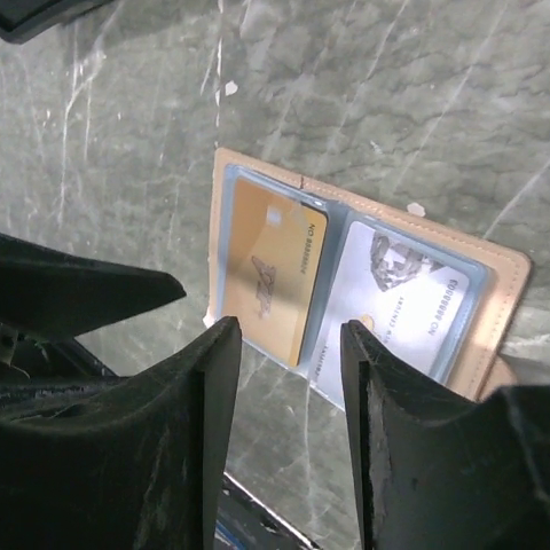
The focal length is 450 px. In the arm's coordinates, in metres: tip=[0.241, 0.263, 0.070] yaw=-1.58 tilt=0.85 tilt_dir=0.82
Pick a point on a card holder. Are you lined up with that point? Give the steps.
Card holder: at (468, 366)
Spot straight below the gripper: (388, 275)
Gap right in the picture ≈ 0.038 m
Gap up in the picture ≈ -0.031 m
Picture right, in the arm's axes = (cos(yaw), sin(yaw)) = (cos(-1.58), sin(-1.58)) = (-0.009, -1.000)
Picture up, in the arm's axes = (-sin(yaw), cos(yaw)) = (1.000, -0.009)
Move = gap right × picture right + gap up × picture up = 0.038 × (-0.009, -1.000) + (-0.031) × (1.000, -0.009) = (-0.031, -0.038) m
Goal = tip + move = (0.241, 0.263) + (-0.031, -0.038) = (0.210, 0.225) m
Length of the move = √((-0.031)² + (-0.038)²) = 0.049 m
Lined up (within 0.02 m)? 0.049 ≥ 0.02, so no
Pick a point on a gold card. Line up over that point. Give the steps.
Gold card: at (277, 234)
Spot straight below the gripper: (388, 275)
Gap right in the picture ≈ -0.061 m
Gap up in the picture ≈ 0.007 m
Picture right, in the arm's axes = (cos(yaw), sin(yaw)) = (cos(-1.58), sin(-1.58)) = (-0.009, -1.000)
Picture up, in the arm's axes = (-sin(yaw), cos(yaw)) = (1.000, -0.009)
Move = gap right × picture right + gap up × picture up = -0.061 × (-0.009, -1.000) + 0.007 × (1.000, -0.009) = (0.008, 0.061) m
Goal = tip + move = (0.241, 0.263) + (0.008, 0.061) = (0.249, 0.324) m
Length of the move = √(0.008² + 0.061²) = 0.062 m
Lined up already (within 0.02 m)? 0.062 ≥ 0.02, so no
